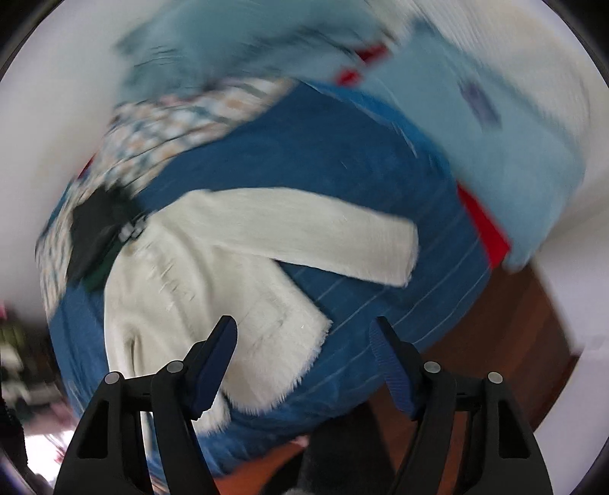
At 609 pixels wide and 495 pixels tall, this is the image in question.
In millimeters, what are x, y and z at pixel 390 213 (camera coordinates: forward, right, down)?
(438, 174, -89)

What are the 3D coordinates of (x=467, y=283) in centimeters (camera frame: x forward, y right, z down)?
(36.6, 31.4, 4.6)

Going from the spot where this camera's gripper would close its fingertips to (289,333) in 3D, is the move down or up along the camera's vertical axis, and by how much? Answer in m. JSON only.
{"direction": "down", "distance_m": 0.099}

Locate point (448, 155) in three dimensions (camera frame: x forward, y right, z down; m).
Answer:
(0.436, 0.344, -0.241)

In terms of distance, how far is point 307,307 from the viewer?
0.42 m

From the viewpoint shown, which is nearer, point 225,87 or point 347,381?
point 347,381

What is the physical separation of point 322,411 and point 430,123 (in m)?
0.68

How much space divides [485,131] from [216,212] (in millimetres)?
697

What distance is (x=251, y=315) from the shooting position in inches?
17.32

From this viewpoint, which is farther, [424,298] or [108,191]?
[108,191]

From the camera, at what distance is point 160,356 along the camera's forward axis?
45.8cm

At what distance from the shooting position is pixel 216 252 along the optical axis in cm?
48.5

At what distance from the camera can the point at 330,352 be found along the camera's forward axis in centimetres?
38.8

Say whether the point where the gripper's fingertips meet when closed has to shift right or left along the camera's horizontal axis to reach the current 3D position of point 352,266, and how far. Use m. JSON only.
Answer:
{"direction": "right", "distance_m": 0.089}

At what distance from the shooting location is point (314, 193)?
0.48 metres

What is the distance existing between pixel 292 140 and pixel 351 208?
0.24m

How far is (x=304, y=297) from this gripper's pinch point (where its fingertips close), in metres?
0.30

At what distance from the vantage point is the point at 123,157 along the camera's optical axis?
615mm

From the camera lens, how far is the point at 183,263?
496mm

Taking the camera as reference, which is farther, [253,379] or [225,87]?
[225,87]

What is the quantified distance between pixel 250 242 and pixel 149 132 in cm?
59.1

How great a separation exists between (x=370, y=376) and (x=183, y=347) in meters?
0.39

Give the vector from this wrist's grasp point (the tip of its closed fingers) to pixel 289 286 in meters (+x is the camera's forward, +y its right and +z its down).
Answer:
(0.307, -0.024, 0.015)

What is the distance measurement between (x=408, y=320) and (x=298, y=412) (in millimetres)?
260

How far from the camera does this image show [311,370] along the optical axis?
1.262 ft
